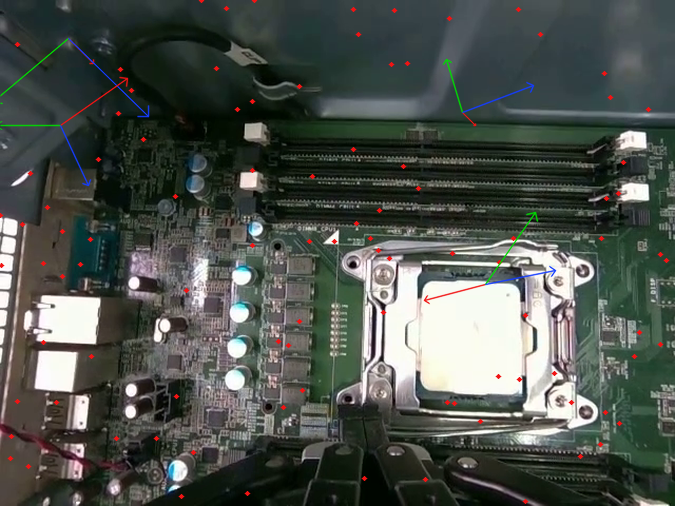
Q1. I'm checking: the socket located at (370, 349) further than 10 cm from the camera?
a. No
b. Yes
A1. b

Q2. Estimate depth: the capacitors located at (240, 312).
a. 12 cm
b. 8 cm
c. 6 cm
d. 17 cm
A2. d

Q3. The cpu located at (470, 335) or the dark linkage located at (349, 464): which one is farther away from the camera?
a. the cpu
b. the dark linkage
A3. a

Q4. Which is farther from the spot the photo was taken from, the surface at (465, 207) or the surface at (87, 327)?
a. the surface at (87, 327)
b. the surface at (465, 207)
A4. b

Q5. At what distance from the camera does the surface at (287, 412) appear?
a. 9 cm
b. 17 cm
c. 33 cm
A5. b

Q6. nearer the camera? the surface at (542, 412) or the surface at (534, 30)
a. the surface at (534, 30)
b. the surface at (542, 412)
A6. a

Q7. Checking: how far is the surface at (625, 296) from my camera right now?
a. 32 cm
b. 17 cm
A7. b

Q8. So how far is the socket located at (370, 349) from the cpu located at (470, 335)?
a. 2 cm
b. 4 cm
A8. b

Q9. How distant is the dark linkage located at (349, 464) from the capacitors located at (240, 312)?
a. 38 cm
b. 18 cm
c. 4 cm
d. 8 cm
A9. d

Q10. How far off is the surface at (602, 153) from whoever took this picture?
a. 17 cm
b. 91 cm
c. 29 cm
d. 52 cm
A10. a

